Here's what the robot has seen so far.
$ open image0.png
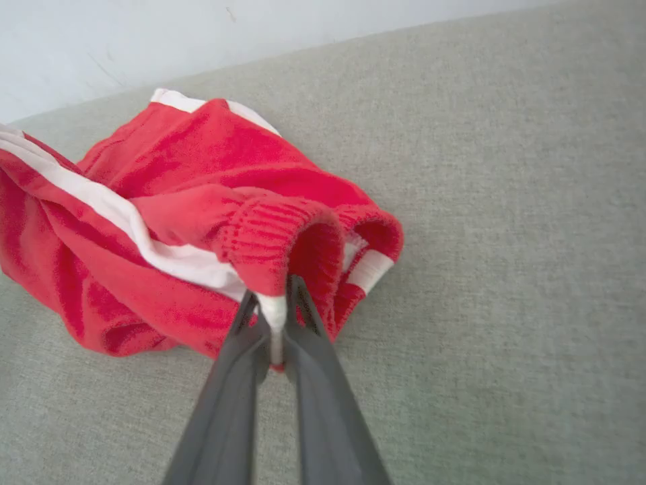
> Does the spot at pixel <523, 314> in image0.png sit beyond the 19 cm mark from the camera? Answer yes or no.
No.
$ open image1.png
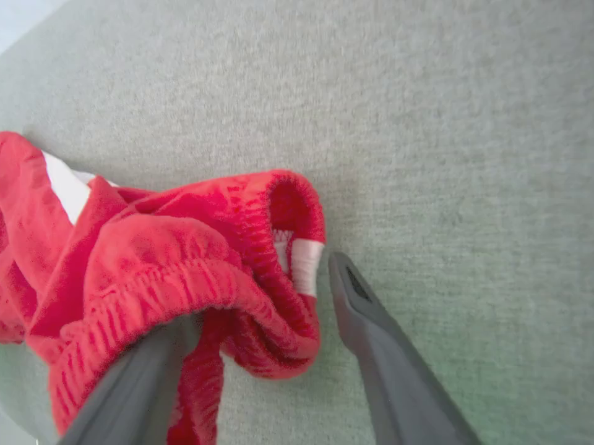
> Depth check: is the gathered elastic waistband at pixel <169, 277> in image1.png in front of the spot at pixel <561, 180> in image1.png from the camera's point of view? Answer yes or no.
Yes.
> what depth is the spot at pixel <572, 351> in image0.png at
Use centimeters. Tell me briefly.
Roughly 13.1 cm from the viewpoint.
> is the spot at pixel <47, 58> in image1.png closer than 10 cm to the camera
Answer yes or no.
No.
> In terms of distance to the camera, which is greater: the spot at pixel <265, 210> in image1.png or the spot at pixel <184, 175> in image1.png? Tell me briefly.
The spot at pixel <184, 175> in image1.png is further.
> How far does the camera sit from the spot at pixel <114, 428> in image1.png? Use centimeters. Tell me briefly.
Somewhere near 4.9 cm.
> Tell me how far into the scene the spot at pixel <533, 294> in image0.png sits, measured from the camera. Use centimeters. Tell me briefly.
14.3 cm from the camera.
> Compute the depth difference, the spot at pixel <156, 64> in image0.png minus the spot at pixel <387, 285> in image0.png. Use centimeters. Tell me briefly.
By about 32.5 cm.
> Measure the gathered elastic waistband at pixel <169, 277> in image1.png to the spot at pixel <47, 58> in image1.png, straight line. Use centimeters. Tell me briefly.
About 33.9 cm apart.
